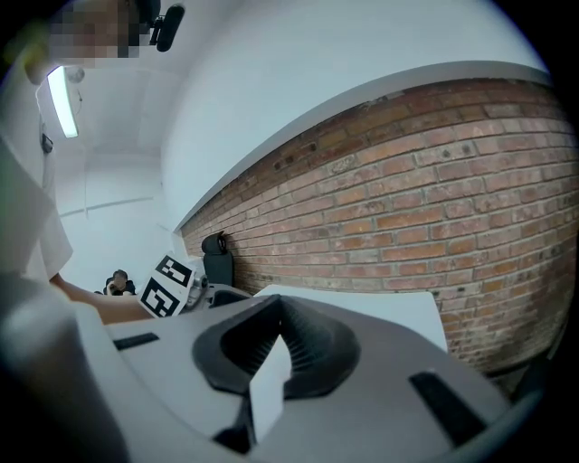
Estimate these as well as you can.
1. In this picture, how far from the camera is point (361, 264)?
Measured from the camera, point (361, 264) is 47.2 cm away.
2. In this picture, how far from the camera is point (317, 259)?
Measured from the camera, point (317, 259) is 58.3 cm away.
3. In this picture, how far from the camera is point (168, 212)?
Measured from the camera, point (168, 212) is 170.7 cm away.
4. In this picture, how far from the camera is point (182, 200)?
Measured from the camera, point (182, 200) is 114.5 cm away.
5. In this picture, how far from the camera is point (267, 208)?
Measured from the camera, point (267, 208) is 69.5 cm away.
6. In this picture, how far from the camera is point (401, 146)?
Measured from the camera, point (401, 146) is 31.3 cm away.
